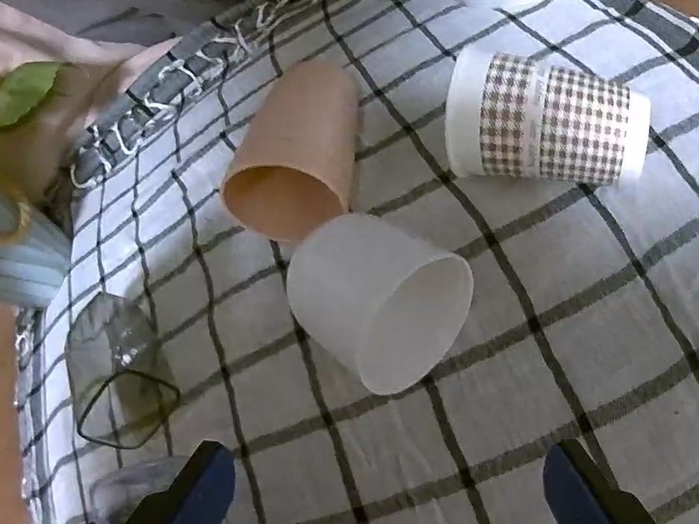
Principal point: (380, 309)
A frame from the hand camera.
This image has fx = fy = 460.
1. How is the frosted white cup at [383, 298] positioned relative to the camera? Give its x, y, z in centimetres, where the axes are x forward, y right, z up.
(16.8, -0.2, 0.8)
